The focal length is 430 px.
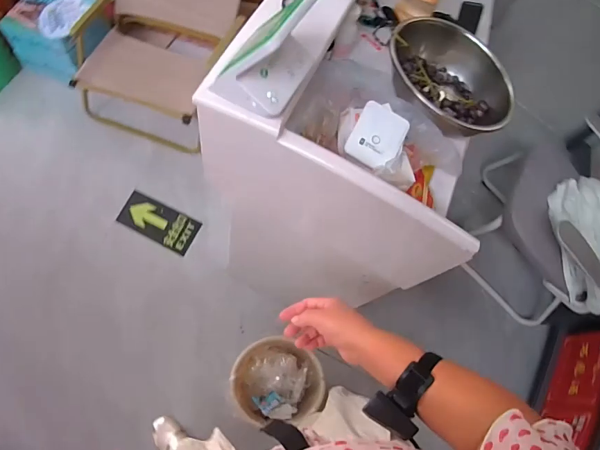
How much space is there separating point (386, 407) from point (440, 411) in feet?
0.222

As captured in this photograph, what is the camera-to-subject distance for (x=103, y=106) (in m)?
1.432

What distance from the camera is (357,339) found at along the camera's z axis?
19.38 inches

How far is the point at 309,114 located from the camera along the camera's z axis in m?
0.651

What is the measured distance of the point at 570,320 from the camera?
1.257 metres

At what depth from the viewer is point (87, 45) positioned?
3.945 ft

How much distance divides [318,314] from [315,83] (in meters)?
0.372

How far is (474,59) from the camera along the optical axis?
0.717 meters

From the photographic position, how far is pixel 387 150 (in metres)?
0.627

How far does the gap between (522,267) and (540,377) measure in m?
0.403

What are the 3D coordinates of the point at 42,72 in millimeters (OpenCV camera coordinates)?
(-942, -641, 1360)

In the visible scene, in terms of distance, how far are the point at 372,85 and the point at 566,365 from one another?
1.170 metres

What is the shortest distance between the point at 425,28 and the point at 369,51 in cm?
12.3

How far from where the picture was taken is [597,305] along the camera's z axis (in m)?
0.911

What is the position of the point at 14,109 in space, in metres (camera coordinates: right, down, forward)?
(-1.081, -0.510, 1.369)

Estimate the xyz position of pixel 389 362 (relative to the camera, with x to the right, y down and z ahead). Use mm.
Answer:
(109, 154, 471)

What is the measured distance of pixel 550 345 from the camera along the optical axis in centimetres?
136.4
